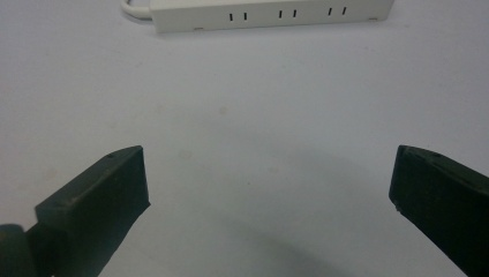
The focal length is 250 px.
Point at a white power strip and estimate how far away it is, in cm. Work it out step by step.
Position in the image: (179, 15)
Edges: (135, 16), (386, 16)
Span in pixels = 386 - 135 = 251 px
Physical span ≈ 23.4 cm
Distance = focal length · physical span / span in pixels = 250 · 23.4 / 251 = 23.3 cm
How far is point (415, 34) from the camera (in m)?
0.219
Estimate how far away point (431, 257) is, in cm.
13.1
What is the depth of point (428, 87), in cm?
18.8
